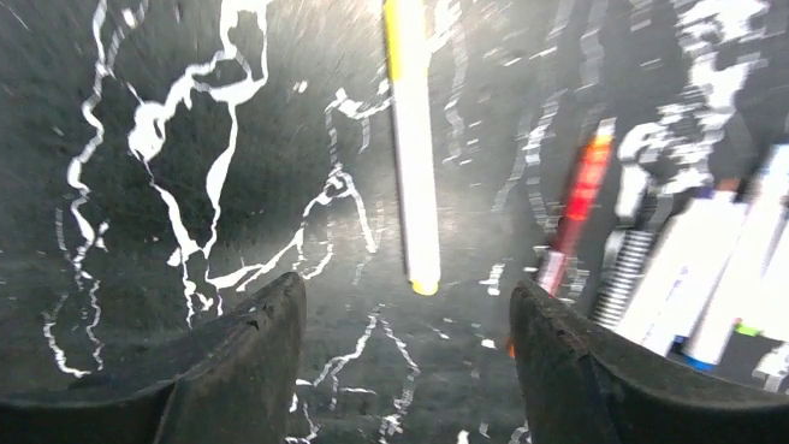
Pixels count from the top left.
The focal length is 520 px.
Q1. how far till the fingertips are even with the yellow highlighter at (403, 5)
Give it in meters. Round it. Tell me briefly.
A1. Roughly 0.11 meters ahead of the tips.

